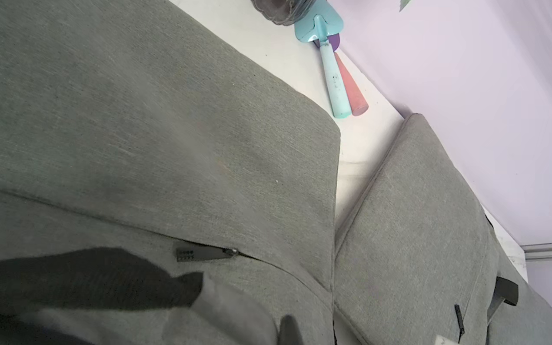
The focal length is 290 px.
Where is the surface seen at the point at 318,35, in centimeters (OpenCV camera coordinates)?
(6.3, -19.1, 43.0)

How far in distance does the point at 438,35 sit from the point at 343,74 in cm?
18.7

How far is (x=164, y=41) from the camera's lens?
26.0 cm

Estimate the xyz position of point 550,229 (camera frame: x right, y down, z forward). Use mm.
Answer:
(658, 127, 689)

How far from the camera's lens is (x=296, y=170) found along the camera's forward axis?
1.032 ft

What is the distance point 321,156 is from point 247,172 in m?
0.107

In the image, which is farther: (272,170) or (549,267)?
(549,267)

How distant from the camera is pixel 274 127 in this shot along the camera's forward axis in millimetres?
310

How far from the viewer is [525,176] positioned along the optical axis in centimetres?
60.9

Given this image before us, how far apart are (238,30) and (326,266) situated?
0.288 metres

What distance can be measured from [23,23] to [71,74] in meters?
0.042

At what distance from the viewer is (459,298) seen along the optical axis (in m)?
0.419

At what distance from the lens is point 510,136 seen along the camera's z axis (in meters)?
0.557

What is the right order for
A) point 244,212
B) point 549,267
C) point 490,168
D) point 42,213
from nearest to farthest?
point 42,213
point 244,212
point 490,168
point 549,267

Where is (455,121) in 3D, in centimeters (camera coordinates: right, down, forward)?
(35.5, -9.6, 57.0)

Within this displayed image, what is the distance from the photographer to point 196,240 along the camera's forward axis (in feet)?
0.733

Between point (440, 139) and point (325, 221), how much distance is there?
1.398 ft

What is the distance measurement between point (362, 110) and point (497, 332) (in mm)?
394

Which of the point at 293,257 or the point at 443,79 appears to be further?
the point at 443,79

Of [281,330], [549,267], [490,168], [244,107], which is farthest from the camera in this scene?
[549,267]

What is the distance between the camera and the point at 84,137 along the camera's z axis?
200mm

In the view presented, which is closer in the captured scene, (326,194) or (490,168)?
(326,194)

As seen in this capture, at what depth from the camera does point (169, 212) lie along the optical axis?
218mm
